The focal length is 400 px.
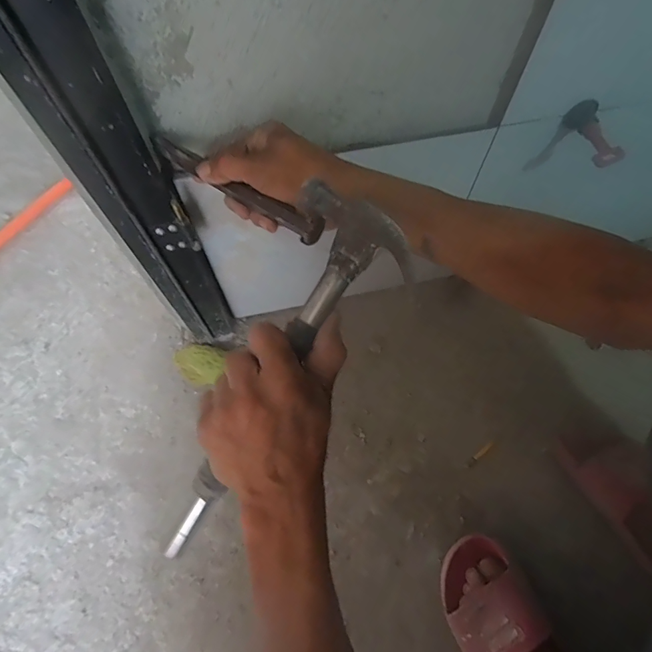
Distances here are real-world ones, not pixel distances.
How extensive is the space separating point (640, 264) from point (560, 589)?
1.393 feet

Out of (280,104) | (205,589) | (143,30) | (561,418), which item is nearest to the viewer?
(143,30)

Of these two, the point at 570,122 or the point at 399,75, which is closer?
the point at 399,75

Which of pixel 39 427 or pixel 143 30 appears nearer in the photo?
pixel 143 30

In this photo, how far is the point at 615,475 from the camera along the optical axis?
19.65 inches

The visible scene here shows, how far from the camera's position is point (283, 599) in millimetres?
234

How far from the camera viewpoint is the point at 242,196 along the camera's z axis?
1.080ft

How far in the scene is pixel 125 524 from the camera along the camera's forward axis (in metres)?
0.55

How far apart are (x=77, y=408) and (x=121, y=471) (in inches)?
4.89

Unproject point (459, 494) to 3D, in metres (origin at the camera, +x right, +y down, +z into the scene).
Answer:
(0.184, 0.230, 0.554)

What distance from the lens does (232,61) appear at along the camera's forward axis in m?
0.32

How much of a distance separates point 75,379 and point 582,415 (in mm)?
762

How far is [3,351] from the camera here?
2.132 feet

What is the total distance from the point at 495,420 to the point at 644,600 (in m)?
0.25

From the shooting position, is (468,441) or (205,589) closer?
(205,589)

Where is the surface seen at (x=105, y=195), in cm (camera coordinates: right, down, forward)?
(-18.5, -11.0, 33.9)

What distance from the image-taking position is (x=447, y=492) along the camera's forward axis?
1.826 feet

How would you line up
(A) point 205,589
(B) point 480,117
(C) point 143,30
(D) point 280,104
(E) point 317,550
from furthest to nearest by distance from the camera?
(A) point 205,589 > (B) point 480,117 > (D) point 280,104 > (C) point 143,30 > (E) point 317,550

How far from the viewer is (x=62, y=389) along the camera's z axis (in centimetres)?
62.3

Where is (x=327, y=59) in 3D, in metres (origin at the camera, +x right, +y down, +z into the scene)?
(0.001, -0.221, 0.336)

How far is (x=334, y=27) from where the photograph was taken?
1.035ft

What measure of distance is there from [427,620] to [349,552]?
12.0cm

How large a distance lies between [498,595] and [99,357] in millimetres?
637
